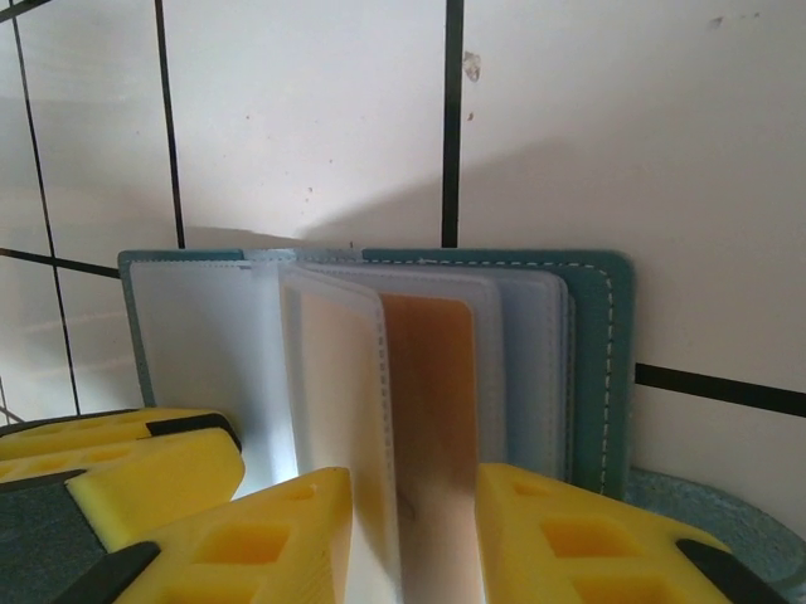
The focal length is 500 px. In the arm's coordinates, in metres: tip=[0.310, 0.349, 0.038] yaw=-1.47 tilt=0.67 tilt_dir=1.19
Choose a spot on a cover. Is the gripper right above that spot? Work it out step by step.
Cover: pixel (603, 365)
Going straight down, the gripper lands at: (438, 470)
Gap right in the picture ~ 0.029 m
Gap up in the picture ~ 0.024 m
Picture right, in the arm's axes = (cos(yaw), sin(yaw)) = (cos(-1.47), sin(-1.47)) = (0.101, -0.995)
Picture up, in the arm's axes = (-sin(yaw), cos(yaw)) = (0.995, 0.101)
Move = gap right * picture right + gap up * picture up = 0.029 * (0.101, -0.995) + 0.024 * (0.995, 0.101) = (0.027, -0.026) m
Target = tip + move = (0.310, 0.349) + (0.027, -0.026) = (0.337, 0.323) m
Length of the move = sqrt(0.027**2 + (-0.026)**2) = 0.037 m
Lined up (within 0.02 m)? 0.037 >= 0.02, so no
